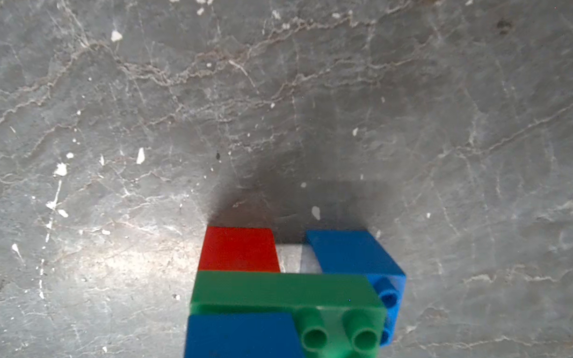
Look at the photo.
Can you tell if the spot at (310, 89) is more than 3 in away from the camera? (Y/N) Y
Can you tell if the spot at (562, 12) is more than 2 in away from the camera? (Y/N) Y
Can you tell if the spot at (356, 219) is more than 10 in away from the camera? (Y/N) N
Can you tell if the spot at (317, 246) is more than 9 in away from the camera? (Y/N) N
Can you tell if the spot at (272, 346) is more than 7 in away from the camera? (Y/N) N
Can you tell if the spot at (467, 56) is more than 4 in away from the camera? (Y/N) Y
